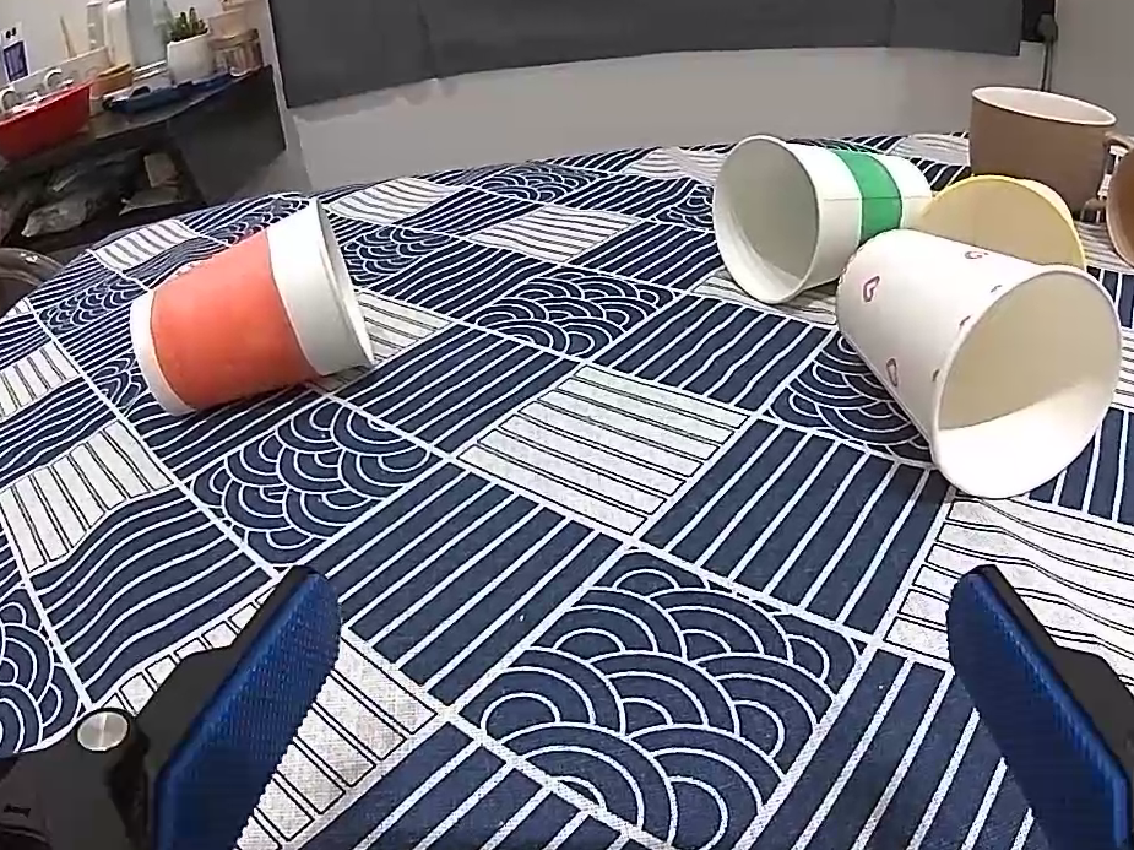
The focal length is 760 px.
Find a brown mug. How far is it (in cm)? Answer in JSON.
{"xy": [1041, 146], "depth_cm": 40.2}
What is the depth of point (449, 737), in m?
0.159
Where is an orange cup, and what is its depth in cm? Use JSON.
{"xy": [250, 324], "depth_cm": 26.0}
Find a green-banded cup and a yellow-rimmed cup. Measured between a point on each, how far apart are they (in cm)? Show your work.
Green-banded cup: at (814, 232), depth ≈ 33.3 cm
Yellow-rimmed cup: at (1004, 220), depth ≈ 27.2 cm
Gap in the image plane ≈ 6.6 cm
Depth gap = 33.3 − 27.2 = 6.1 cm
Total distance = √(gap in the image plane² + depth gap²) = √(6.6² + 6.1²) = 9.0 cm
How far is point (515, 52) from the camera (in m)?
1.019
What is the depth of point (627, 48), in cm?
103.4
